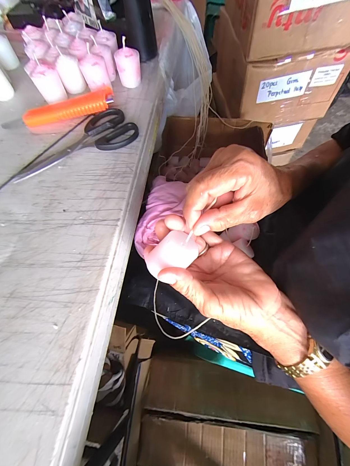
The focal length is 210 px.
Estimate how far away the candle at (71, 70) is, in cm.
32.6
